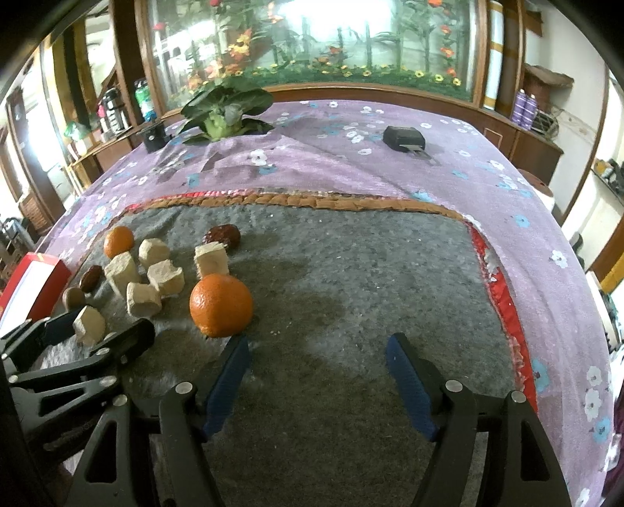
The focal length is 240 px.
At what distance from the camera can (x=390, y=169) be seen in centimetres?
23.7

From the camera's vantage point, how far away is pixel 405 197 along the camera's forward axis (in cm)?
19.4

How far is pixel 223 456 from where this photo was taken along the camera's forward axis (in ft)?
0.279

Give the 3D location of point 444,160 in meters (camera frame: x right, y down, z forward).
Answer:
(0.174, -0.157, 0.259)

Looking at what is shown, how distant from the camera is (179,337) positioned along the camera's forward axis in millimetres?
125

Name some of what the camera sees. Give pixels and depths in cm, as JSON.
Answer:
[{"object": "small black box", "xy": [155, 137], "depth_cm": 37.4}, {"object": "purple flowered cloth", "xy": [351, 172], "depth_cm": 21.5}, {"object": "green leafy plant", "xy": [224, 111], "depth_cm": 27.6}]

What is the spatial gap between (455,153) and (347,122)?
0.639 ft

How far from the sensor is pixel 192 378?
0.110 meters

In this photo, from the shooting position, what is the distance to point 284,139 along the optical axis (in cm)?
28.3

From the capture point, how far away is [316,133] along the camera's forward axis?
1.064ft

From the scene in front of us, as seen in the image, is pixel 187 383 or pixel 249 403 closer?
pixel 187 383

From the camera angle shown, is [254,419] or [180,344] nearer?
[254,419]

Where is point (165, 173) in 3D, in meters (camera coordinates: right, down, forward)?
(-0.218, -0.152, 0.278)

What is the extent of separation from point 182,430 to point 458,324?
13.9cm

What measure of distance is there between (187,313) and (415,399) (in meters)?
0.134

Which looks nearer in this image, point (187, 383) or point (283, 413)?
point (187, 383)

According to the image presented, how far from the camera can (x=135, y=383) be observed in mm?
104

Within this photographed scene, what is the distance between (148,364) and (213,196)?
0.517 feet
